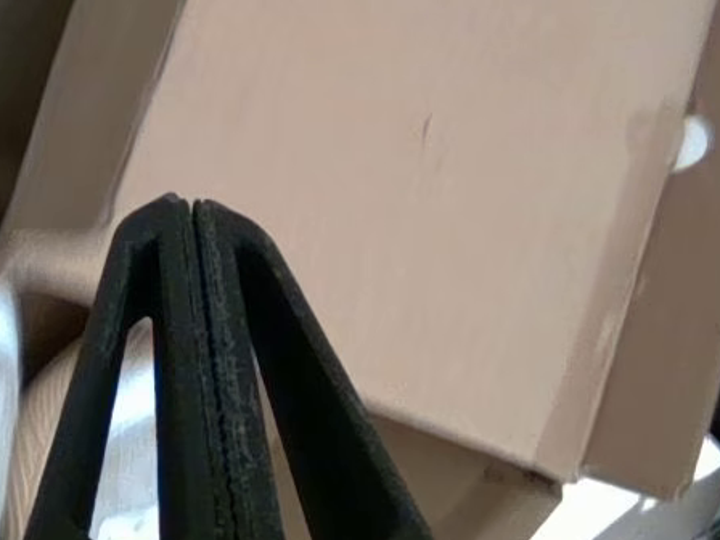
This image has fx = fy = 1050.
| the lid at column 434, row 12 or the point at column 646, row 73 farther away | point at column 646, row 73 |
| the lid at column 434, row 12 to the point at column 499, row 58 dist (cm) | 3.7 |
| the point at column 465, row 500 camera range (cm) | 41.0 |
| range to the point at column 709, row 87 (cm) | 45.2 |
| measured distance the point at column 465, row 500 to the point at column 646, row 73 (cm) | 17.1 |
